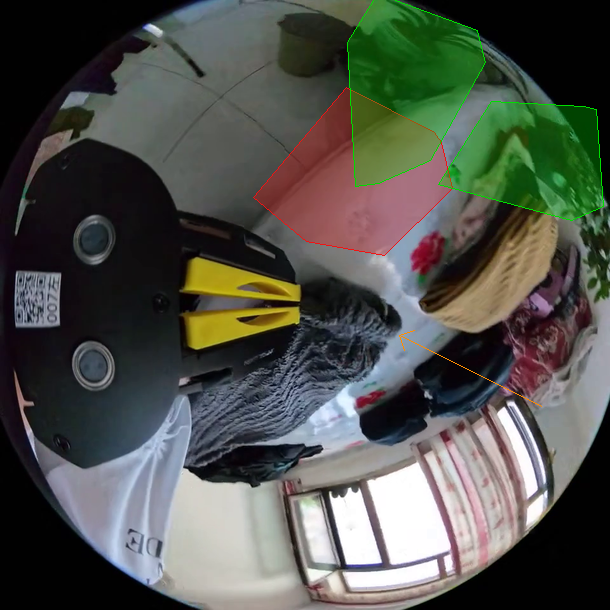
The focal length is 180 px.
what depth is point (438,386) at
Around 22.4 in
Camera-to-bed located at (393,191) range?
Around 8.0 in
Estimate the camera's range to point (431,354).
Around 22.1 in
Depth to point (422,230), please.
Around 9.7 in
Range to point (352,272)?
Around 10.9 in
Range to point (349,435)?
Around 46.5 in
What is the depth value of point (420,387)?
Around 28.0 in
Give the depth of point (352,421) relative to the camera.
Around 34.9 in
